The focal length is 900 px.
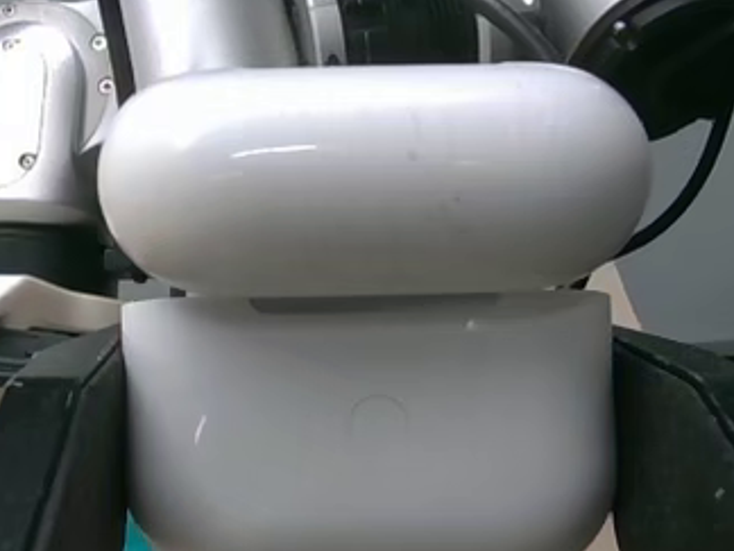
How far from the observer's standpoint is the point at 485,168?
0.256ft

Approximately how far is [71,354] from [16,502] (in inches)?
0.96

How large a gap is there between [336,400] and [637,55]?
0.718 feet

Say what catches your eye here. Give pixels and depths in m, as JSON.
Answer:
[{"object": "case", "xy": [363, 354], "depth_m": 0.086}]

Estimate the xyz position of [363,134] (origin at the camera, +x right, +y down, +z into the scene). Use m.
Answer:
(0.000, -0.012, 0.077)

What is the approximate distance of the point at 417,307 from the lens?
0.087m

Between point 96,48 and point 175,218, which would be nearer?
point 175,218

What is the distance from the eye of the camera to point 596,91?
8.4cm

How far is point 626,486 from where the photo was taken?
0.300ft

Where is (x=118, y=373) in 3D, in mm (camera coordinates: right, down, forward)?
(-25, 10, 89)

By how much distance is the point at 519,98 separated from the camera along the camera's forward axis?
81 mm

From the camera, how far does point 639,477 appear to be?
8.9 centimetres

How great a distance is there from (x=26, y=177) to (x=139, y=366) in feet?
0.546

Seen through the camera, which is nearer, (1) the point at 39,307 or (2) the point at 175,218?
(2) the point at 175,218

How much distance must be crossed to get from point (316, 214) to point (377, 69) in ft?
0.053

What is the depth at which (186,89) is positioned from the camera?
78mm

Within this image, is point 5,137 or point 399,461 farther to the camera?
point 5,137

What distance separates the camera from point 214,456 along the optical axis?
8.5 cm
